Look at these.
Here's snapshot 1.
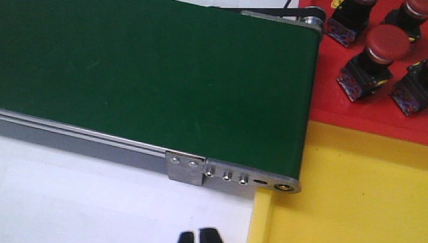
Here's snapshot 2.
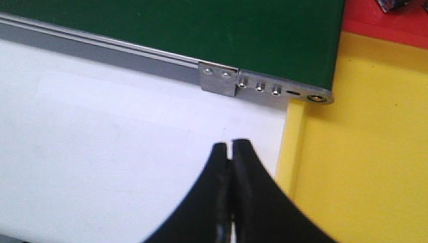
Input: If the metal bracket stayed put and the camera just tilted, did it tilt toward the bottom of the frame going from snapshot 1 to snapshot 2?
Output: yes
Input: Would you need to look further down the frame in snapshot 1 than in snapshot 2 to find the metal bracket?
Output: yes
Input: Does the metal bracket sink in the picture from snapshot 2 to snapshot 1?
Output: yes
